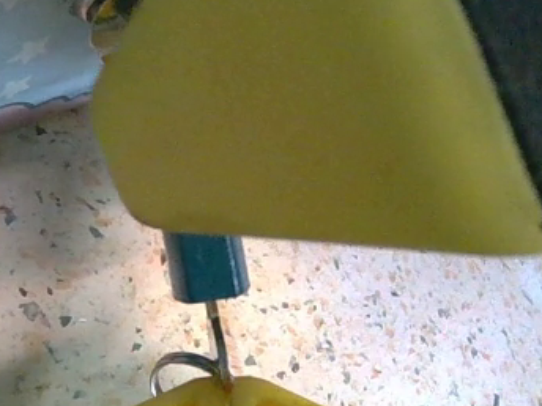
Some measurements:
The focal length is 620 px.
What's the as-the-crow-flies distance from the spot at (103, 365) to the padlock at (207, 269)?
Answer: 0.035 meters
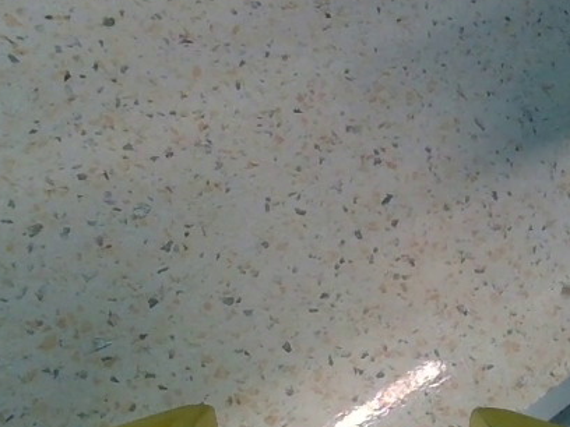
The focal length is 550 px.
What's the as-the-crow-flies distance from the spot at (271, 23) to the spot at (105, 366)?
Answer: 0.128 meters
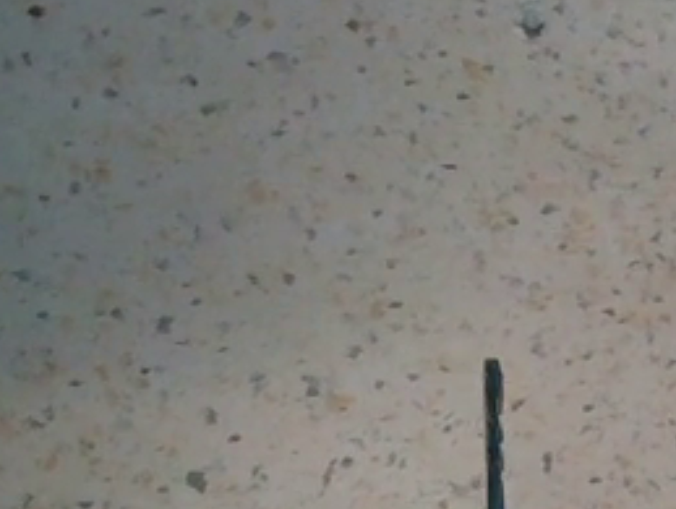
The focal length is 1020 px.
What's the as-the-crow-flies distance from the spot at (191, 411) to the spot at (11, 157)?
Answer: 0.053 meters
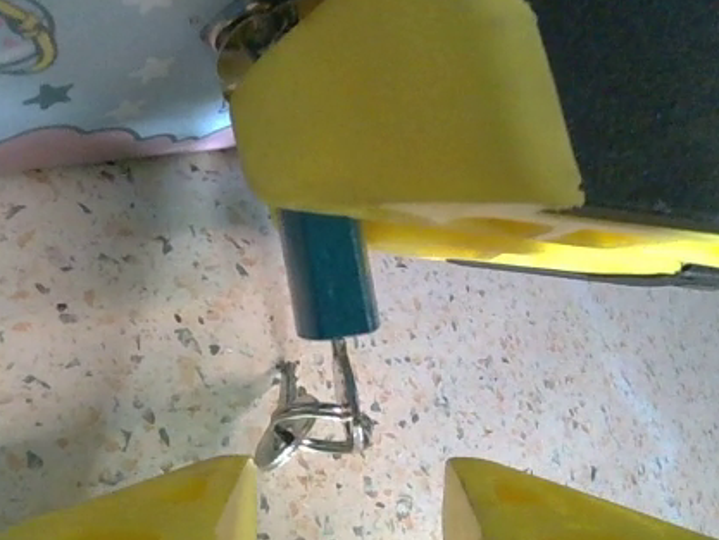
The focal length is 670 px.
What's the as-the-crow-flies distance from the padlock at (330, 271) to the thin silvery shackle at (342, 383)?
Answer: 0.053 meters
